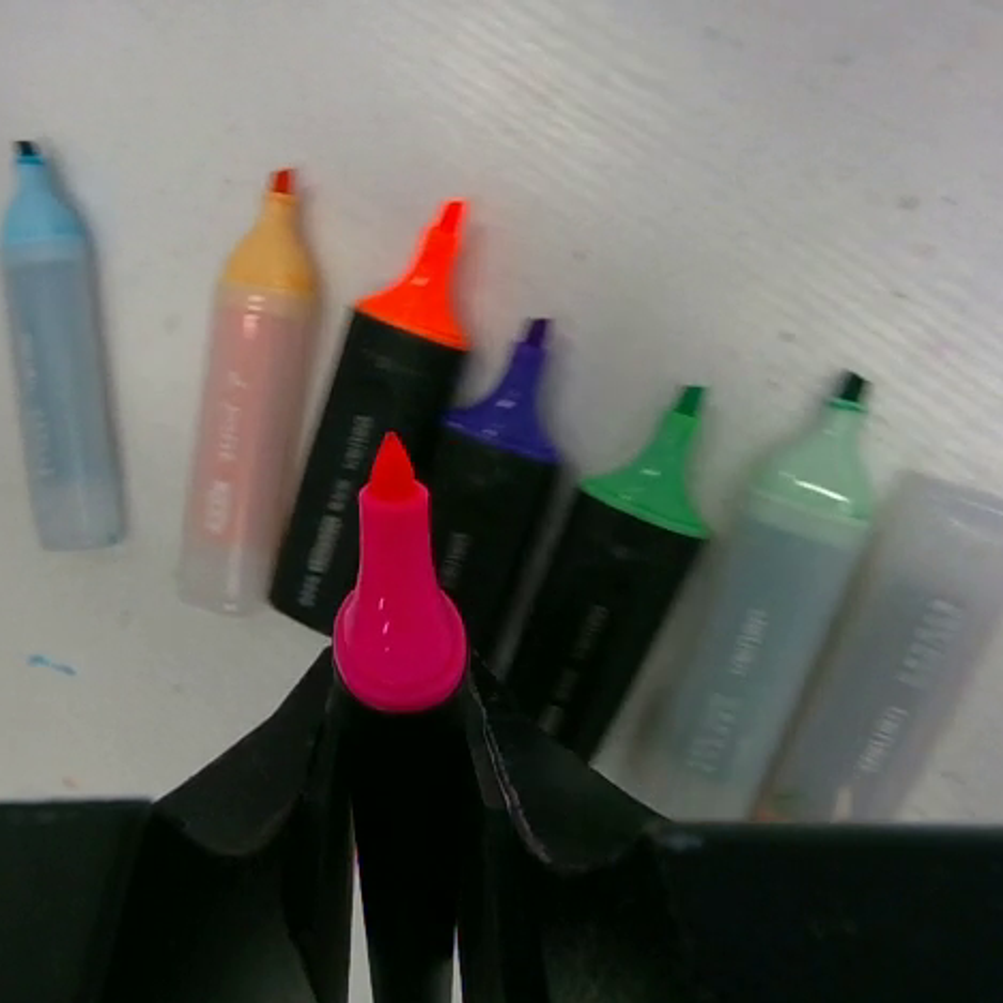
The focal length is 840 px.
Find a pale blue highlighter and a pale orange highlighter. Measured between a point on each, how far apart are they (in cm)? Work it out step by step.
Pale blue highlighter: pixel (43, 240), depth ~ 20.3 cm
Pale orange highlighter: pixel (268, 289), depth ~ 18.5 cm
Difference across the image ~ 6.0 cm
Depth difference = 20.3 - 18.5 = 1.8 cm
Distance = sqrt(difference across the image**2 + depth difference**2) = sqrt(6.0**2 + 1.8**2) = 6.3 cm
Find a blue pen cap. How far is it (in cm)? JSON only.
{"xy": [505, 422], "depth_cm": 17.2}
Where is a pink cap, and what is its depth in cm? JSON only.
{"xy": [400, 642], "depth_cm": 9.8}
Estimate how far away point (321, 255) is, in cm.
19.2
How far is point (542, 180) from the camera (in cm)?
17.4
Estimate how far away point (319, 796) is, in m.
0.082
